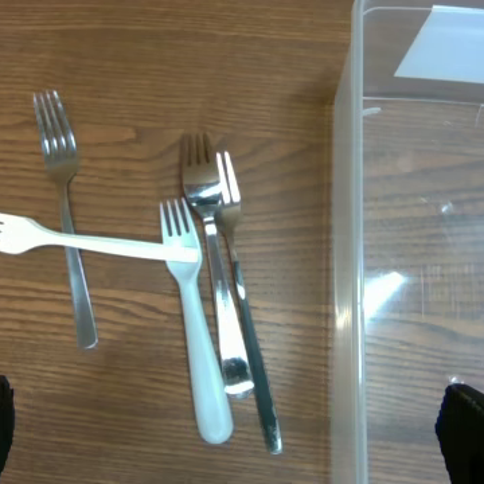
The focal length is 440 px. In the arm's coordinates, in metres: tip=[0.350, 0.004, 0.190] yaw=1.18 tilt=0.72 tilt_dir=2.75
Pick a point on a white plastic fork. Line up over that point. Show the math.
White plastic fork: at (4, 233)
Spot straight below the gripper: (224, 372)
Offset right in the image ≈ -0.156 m
Offset up in the image ≈ 0.092 m
Image right, in the arm's axes = (cos(yaw), sin(yaw)) = (cos(1.18), sin(1.18)) = (0.381, 0.925)
Image up, in the arm's axes = (-sin(yaw), cos(yaw)) = (-0.925, 0.381)
Move = offset right · image right + offset up · image up = -0.156 · (0.381, 0.925) + 0.092 · (-0.925, 0.381) = (-0.145, -0.109) m
Goal = tip + move = (0.350, 0.004) + (-0.145, -0.109) = (0.205, -0.105) m
Distance to move = √((-0.145)² + (-0.109)²) = 0.181 m
Lined up already (within 0.02 m)? 0.181 ≥ 0.02, so no
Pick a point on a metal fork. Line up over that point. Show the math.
Metal fork: at (202, 183)
Spot straight below the gripper: (224, 372)
Offset right in the image ≈ -0.018 m
Offset up in the image ≈ 0.127 m
Image right, in the arm's axes = (cos(yaw), sin(yaw)) = (cos(1.18), sin(1.18)) = (0.381, 0.925)
Image up, in the arm's axes = (-sin(yaw), cos(yaw)) = (-0.925, 0.381)
Move = offset right · image right + offset up · image up = -0.018 · (0.381, 0.925) + 0.127 · (-0.925, 0.381) = (-0.124, 0.032) m
Goal = tip + move = (0.350, 0.004) + (-0.124, 0.032) = (0.226, 0.036) m
Distance to move = √((-0.124)² + 0.032²) = 0.128 m
Lined up already (within 0.02 m)? 0.128 ≥ 0.02, so no
